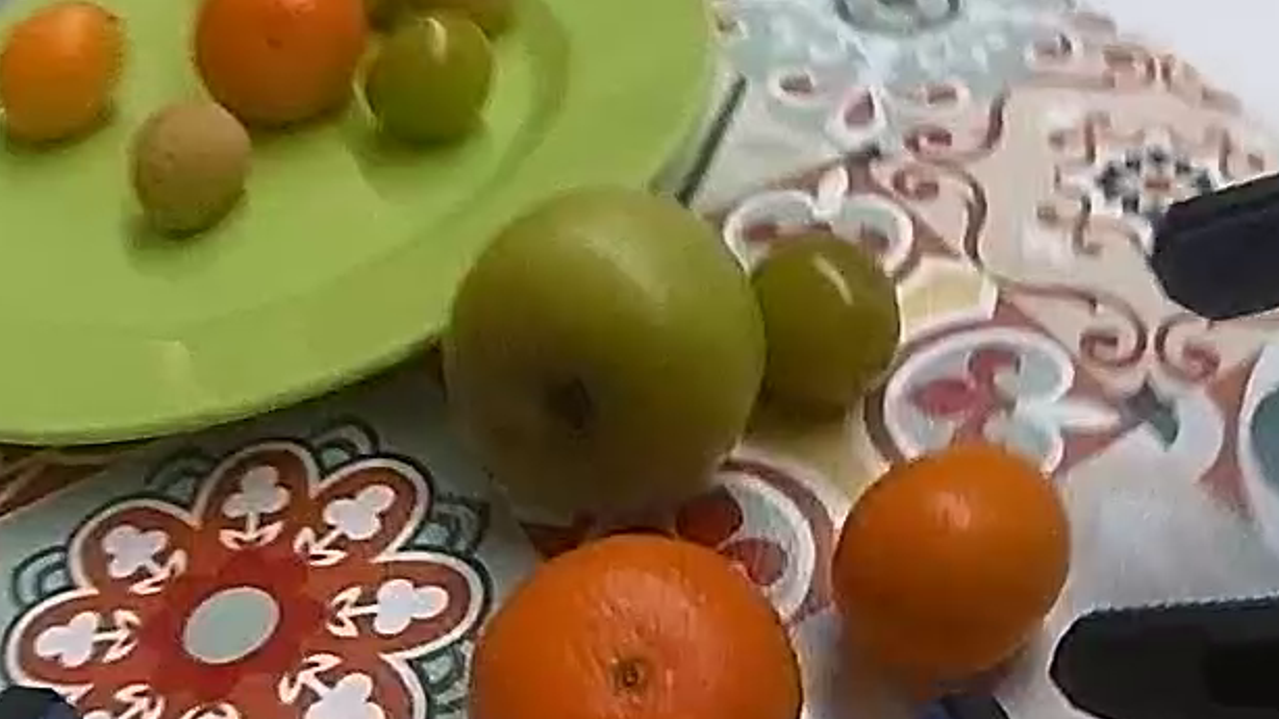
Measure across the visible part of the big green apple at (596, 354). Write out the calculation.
Actual span ~ 4.6 cm
Edges: (444, 354), (763, 354)
Span in the image = 763 - 444 = 319 px
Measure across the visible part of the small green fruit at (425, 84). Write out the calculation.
Actual span ~ 2.9 cm
Edges: (406, 142), (449, 14)
Span in the image = sqrt((449 - 406)**2 + (142 - 14)**2) = 135 px
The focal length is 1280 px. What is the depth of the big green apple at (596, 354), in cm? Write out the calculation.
Depth = focal length * actual span / span in the image = 1280 * 4.6 / 319 = 18.5 cm
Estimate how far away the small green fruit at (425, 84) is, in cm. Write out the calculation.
Depth = focal length * actual span / span in the image = 1280 * 2.9 / 135 = 27.5 cm
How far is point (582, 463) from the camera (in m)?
0.185
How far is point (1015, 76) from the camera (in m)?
0.272
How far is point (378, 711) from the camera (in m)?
0.186
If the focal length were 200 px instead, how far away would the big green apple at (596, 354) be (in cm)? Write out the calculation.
Depth = focal length * actual span / span in the image = 200 * 4.6 / 319 = 2.9 cm
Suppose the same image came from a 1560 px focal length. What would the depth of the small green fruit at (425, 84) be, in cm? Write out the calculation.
Depth = focal length * actual span / span in the image = 1560 * 2.9 / 135 = 33.5 cm
